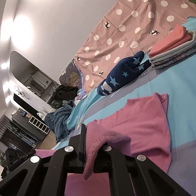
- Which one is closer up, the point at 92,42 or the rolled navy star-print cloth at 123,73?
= rolled navy star-print cloth at 123,73
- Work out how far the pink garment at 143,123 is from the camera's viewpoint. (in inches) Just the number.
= 10.5
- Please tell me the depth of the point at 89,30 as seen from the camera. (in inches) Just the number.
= 46.6
